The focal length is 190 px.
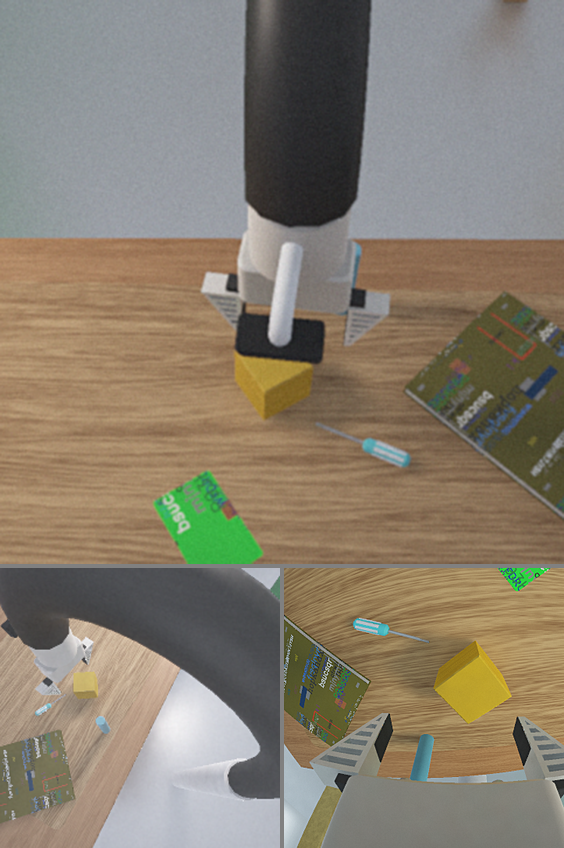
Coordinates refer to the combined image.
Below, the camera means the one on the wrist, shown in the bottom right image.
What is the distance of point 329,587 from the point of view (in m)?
0.17

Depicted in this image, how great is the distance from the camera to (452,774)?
12.01 inches

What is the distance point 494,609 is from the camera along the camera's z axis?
0.16 metres

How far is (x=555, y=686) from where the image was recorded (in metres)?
0.19

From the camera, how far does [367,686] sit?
0.769 ft

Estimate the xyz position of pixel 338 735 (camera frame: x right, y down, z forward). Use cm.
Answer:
(-13.7, 4.5, 28.6)

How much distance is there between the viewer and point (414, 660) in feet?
0.67

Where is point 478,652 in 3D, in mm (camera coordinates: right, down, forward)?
(43, -44, 145)

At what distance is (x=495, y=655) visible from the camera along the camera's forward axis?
0.605ft

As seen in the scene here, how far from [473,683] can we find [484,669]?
1.5 cm

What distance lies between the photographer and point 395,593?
0.550 ft

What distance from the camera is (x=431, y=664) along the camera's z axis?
20.4 centimetres

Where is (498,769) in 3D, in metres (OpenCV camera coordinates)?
(0.116, 0.102, 0.283)
